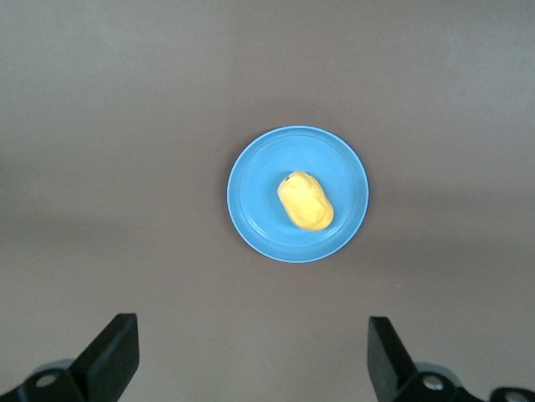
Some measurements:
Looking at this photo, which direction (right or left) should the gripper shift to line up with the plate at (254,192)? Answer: left
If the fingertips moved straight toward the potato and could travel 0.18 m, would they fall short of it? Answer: yes
